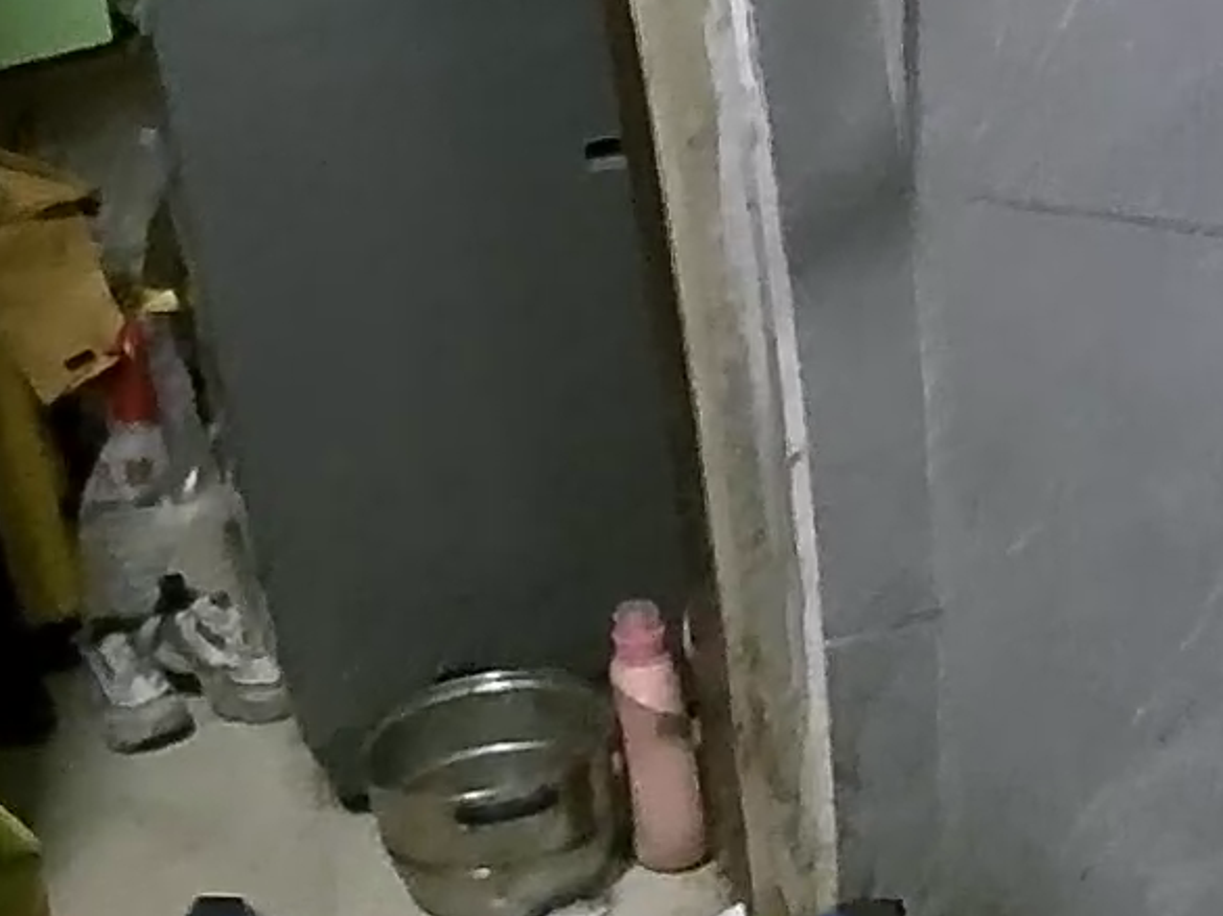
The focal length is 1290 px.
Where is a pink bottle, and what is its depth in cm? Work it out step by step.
Location: (667, 827)
Endpoints: (638, 602), (673, 871)
Span in pixels = √((673 − 638)² + (871 − 602)²) = 271 px
Real span ≈ 23.5 cm
Distance = focal length × real span ÷ span in pixels = 1290 × 23.5 ÷ 271 = 111.9 cm
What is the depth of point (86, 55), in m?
1.702
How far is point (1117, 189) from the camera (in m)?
0.549
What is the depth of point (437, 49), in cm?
105.7
